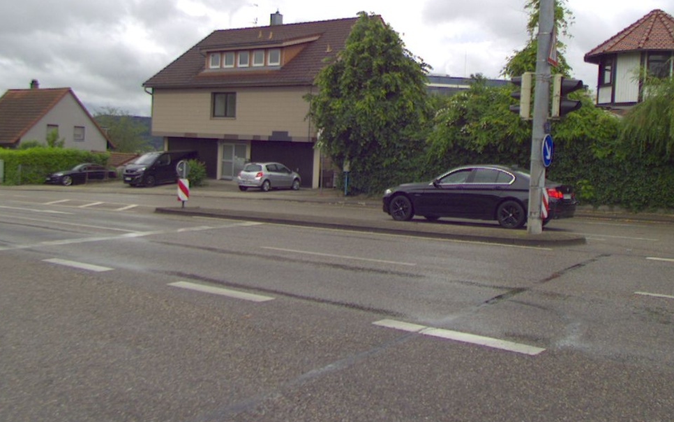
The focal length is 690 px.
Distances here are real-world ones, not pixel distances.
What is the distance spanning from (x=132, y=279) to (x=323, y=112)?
21.0m

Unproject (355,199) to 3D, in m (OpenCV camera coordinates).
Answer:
(0.77, -0.49, 29.18)

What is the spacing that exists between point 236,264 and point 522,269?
3.87m

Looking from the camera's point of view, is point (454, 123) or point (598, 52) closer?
point (454, 123)

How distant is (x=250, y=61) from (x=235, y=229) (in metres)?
28.3

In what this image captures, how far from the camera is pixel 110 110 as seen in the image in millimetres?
78982

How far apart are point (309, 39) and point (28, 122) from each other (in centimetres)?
2371

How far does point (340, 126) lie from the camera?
2843 centimetres

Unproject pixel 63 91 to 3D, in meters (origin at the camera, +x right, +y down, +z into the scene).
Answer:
(-20.88, -8.79, 52.06)

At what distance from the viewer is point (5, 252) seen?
1083 centimetres

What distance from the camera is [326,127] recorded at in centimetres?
3075

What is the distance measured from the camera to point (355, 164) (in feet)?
99.3

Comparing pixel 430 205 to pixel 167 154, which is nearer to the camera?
pixel 430 205

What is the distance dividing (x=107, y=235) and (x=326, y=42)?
28.8 metres

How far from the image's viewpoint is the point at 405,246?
11.4m

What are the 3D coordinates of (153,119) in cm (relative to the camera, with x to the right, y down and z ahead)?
(-1213, -583, 4519)

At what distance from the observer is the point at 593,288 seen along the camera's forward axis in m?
8.11

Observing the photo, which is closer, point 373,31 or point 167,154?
point 373,31

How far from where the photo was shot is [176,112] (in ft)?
144

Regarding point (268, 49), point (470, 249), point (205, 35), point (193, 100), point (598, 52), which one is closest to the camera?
point (470, 249)

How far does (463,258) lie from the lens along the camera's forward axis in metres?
10.2

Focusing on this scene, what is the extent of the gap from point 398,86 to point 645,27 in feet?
34.9

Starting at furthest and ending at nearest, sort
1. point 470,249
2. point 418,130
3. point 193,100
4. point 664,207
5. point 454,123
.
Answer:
point 193,100
point 418,130
point 454,123
point 664,207
point 470,249
